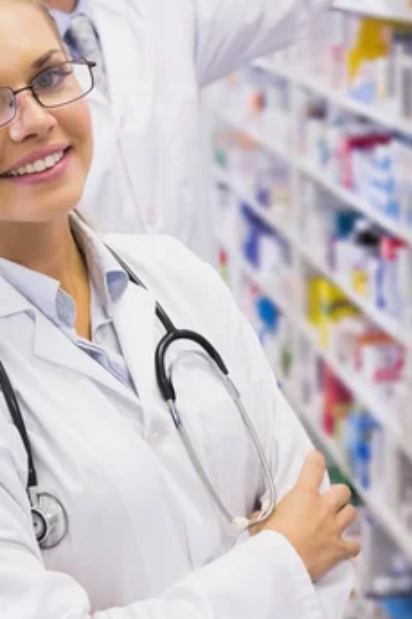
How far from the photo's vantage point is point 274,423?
1817mm

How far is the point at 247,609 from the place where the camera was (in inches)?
60.9

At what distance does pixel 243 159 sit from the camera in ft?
17.0

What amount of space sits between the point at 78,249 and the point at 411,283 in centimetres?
150

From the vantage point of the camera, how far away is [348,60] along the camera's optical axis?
355 cm

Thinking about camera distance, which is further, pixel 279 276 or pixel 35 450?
pixel 279 276

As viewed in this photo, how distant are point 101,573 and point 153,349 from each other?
28 cm

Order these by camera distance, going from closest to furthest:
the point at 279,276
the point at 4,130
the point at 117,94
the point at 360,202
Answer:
1. the point at 4,130
2. the point at 117,94
3. the point at 360,202
4. the point at 279,276

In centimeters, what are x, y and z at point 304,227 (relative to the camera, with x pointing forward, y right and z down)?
(423, 30, -25)

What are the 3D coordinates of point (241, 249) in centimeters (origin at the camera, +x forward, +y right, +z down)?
(536, 14, -24)

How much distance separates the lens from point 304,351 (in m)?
4.37

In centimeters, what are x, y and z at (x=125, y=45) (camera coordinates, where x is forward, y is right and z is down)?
(280, -17, -54)

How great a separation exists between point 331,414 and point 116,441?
2.51 meters

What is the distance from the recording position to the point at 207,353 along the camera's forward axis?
1.75m

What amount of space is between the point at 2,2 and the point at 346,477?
96.7 inches

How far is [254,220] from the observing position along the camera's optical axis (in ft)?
17.2

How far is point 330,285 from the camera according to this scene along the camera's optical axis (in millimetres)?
4030

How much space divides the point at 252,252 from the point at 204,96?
819 millimetres

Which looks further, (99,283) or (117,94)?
(117,94)

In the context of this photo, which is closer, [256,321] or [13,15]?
[13,15]

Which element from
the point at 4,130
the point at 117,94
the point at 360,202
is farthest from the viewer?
the point at 360,202

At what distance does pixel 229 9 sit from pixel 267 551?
5.40 feet

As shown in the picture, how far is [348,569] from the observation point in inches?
66.4
